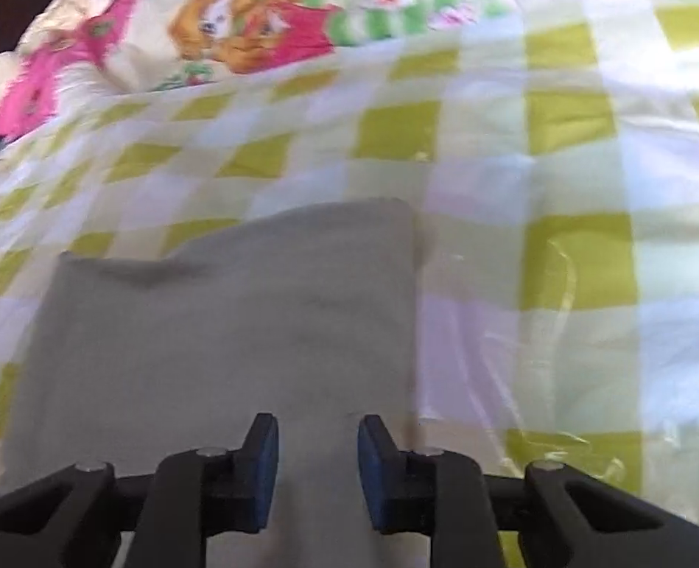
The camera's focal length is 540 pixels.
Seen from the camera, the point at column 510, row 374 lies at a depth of nine inches.
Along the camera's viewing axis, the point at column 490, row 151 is twelve inches out.
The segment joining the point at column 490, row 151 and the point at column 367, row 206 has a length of three inches.
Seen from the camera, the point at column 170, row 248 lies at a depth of thirteen inches.
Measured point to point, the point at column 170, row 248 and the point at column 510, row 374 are nine inches apart.
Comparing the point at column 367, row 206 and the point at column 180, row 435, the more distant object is the point at column 367, row 206.
